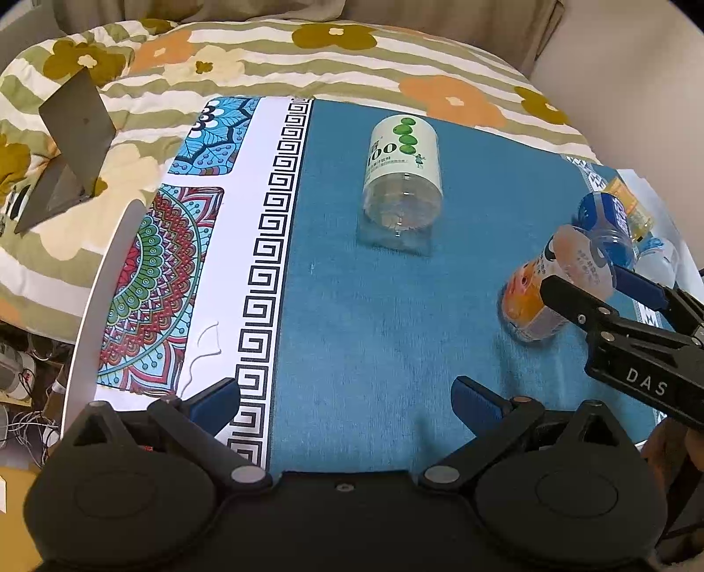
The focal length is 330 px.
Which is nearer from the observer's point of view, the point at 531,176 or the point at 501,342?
the point at 501,342

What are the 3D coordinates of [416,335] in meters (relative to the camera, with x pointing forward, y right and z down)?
(0.233, 0.052, 0.021)

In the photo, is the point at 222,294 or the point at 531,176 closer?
the point at 222,294

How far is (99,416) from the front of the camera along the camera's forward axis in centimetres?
7.4

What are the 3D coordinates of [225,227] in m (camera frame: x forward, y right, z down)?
(0.248, -0.097, -0.063)

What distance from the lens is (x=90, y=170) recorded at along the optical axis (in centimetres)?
44.4

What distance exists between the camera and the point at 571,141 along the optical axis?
677 millimetres

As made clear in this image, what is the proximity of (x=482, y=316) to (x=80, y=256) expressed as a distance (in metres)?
0.617

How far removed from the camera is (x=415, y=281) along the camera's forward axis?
25.1 centimetres

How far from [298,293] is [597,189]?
0.461 metres

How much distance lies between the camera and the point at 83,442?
65 millimetres

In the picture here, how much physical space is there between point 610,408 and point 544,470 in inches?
10.84

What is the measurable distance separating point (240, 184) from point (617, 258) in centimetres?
37.1

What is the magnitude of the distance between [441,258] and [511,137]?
25.49 inches

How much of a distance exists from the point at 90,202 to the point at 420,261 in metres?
0.580

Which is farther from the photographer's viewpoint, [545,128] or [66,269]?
[545,128]

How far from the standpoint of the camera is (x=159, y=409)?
84 millimetres

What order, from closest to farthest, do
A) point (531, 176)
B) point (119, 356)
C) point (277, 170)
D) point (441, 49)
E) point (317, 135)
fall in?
1. point (119, 356)
2. point (277, 170)
3. point (317, 135)
4. point (531, 176)
5. point (441, 49)

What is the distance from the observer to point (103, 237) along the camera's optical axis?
0.448 m

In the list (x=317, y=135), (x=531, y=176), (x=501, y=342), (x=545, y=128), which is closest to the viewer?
(x=501, y=342)

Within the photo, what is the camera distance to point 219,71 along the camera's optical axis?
26.65 inches

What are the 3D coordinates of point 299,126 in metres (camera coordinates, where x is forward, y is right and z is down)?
(0.312, -0.049, -0.193)

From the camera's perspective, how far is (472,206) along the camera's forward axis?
0.295m
